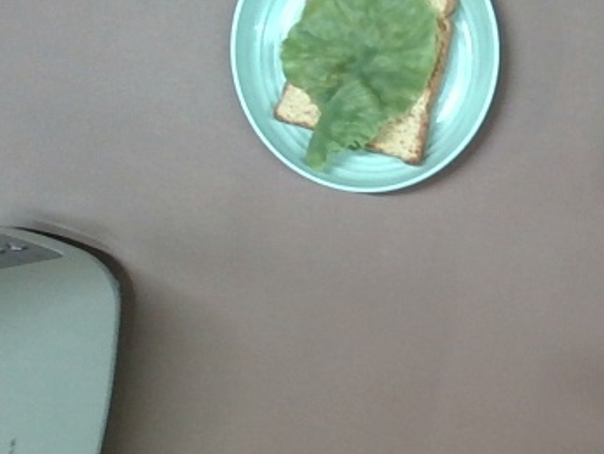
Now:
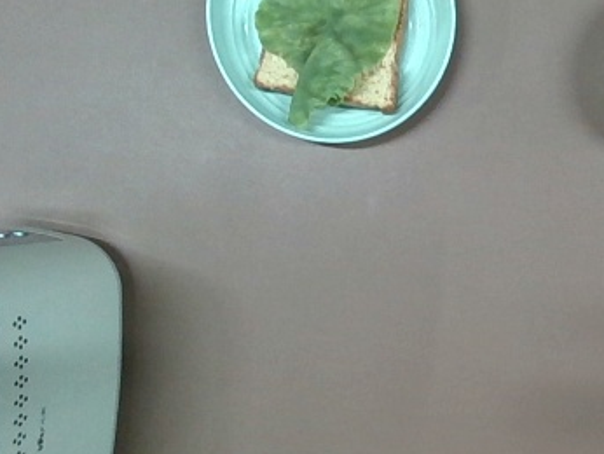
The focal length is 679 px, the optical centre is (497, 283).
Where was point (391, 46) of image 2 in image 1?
[424, 94]
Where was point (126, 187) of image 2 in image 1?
[137, 203]
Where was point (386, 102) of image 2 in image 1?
[411, 154]
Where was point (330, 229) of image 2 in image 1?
[338, 276]
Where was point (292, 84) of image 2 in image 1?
[313, 122]
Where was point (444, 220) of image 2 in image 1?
[459, 284]
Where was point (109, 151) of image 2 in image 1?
[123, 163]
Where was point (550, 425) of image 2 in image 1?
out of view
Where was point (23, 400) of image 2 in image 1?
out of view
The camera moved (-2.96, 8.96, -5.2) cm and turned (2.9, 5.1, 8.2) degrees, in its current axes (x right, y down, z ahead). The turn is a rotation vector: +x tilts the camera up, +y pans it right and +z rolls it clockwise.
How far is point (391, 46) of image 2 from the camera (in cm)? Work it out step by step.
Same point in image 1: (424, 94)
Lens distortion: small
With the camera's turn undone = (424, 94) rotated by (-2.9, -5.1, -8.2) degrees = (340, 145)
Parallax in y = 145 - 46 = 99 px
Pixels from centre = 145 - 283 = -138 px
Depth = (focal length × move down - pixels from centre × move ahead) / parallax = (679 × 8.96 - (-138) × (-5.2)) / 99 = (6083.84 - 717.6) / 99 = 5366.24 / 99 = 54.2 cm
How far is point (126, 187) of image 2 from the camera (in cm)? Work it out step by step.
Same point in image 1: (137, 203)
Lens distortion: small
With the camera's turn undone = (137, 203) rotated by (-2.9, -5.1, -8.2) degrees = (51, 293)
Parallax in y = 293 - 187 = 106 px
Pixels from centre = 293 - 283 = 10 px
Depth = (focal length × move down - pixels from centre × move ahead) / parallax = (679 × 8.96 - 10 × (-5.2)) / 106 = (6083.84 - (-52)) / 106 = 6135.84 / 106 = 57.9 cm
